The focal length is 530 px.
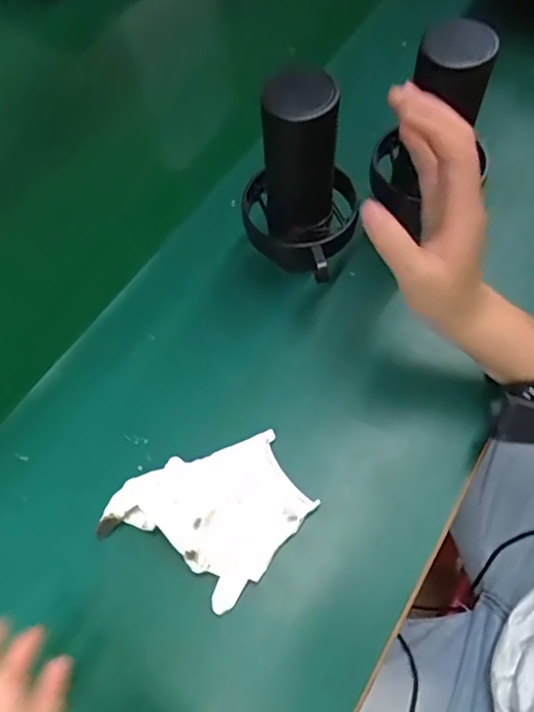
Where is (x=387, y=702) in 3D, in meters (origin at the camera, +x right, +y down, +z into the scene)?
(0.095, 0.272, 0.416)

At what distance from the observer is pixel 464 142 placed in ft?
0.98

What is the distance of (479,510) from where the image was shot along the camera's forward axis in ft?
1.69

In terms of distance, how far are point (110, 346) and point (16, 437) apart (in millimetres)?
110

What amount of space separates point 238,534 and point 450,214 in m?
0.26

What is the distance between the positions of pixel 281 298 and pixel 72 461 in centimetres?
24.3

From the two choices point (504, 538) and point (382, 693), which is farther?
point (504, 538)

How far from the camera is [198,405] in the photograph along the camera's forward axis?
19.63 inches

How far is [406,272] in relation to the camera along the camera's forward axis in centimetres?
33.3

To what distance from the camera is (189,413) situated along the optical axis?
49.5cm

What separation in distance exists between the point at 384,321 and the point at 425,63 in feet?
0.72

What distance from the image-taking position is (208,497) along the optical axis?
0.40m

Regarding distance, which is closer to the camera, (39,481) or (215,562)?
(215,562)

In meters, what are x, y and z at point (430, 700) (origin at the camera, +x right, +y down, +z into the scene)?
(0.131, 0.275, 0.424)

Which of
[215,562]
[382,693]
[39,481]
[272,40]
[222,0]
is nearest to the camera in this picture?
[215,562]

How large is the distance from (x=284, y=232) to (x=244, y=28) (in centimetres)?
111.7

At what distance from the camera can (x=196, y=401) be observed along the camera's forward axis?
49.8cm

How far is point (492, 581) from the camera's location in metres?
0.51

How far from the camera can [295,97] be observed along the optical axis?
36.3cm

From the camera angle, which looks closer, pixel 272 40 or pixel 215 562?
pixel 215 562

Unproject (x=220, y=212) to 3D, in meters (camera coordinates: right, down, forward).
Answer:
(-0.044, -0.136, 0.502)

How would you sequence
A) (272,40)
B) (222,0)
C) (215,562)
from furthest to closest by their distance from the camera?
(222,0)
(272,40)
(215,562)

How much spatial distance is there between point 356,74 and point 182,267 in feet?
1.41
